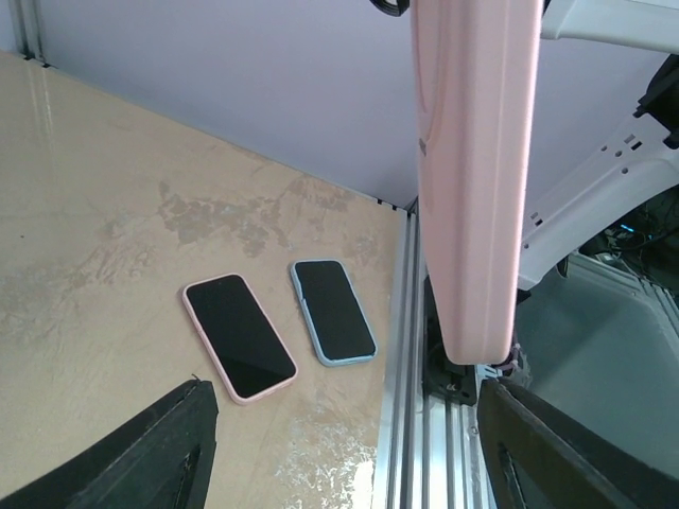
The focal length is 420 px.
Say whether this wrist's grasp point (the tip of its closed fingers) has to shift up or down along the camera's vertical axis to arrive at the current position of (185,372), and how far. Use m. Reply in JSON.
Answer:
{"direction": "down", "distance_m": 0.083}

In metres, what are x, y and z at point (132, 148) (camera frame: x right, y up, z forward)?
(-0.304, 0.155, 0.598)

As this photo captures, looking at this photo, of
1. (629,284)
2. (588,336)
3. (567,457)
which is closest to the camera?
(567,457)

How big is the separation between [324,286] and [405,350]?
133 millimetres

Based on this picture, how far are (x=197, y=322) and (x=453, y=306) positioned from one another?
402 mm

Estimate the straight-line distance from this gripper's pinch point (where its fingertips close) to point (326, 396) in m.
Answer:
0.372

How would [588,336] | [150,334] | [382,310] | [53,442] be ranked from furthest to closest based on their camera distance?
[588,336] > [382,310] > [150,334] > [53,442]

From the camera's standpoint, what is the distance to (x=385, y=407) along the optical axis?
0.465 metres

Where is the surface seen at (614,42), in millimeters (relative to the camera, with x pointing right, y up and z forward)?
(185, 144, 276)

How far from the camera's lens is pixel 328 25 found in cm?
61.9

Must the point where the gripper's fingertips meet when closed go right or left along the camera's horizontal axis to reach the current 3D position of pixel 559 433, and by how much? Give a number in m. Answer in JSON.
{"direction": "right", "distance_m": 0.033}

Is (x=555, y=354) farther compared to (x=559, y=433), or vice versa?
(x=555, y=354)

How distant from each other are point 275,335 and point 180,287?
4.81 inches

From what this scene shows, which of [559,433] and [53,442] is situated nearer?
[559,433]

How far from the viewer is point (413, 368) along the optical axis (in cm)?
51.6

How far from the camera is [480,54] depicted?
0.201 ft

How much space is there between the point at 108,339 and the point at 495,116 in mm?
437

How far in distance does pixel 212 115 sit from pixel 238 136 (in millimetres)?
56

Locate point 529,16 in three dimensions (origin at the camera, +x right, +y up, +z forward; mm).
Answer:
(27, 34, 58)

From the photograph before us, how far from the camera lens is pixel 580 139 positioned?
2.221ft

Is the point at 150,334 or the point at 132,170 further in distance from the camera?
the point at 132,170

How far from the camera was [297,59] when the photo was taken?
25.86 inches

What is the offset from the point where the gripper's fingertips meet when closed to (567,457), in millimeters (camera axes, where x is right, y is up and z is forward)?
(32, 4, -36)

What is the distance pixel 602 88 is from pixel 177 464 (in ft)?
2.456

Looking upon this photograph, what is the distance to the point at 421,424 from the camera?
0.468m

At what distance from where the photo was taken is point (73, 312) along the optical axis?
411 mm

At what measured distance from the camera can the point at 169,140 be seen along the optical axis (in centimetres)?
64.1
